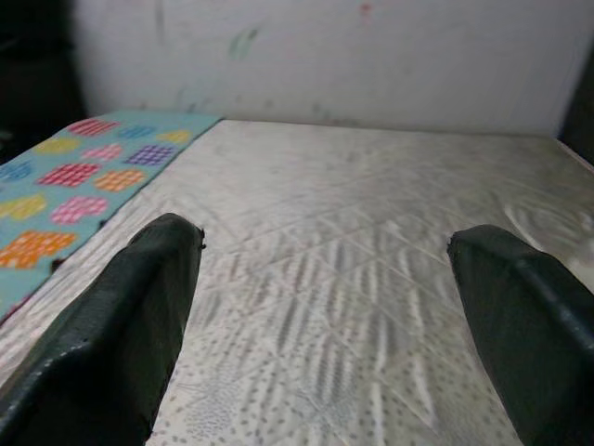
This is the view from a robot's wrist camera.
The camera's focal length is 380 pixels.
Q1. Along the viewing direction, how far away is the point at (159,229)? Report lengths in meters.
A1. around 0.088 m

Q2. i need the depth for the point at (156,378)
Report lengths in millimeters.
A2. around 73 mm

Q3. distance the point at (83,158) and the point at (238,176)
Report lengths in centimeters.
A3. around 48.6 cm

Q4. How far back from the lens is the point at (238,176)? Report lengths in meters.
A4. around 1.013 m

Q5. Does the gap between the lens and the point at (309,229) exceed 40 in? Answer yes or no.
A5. no

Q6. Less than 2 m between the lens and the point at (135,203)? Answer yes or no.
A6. yes

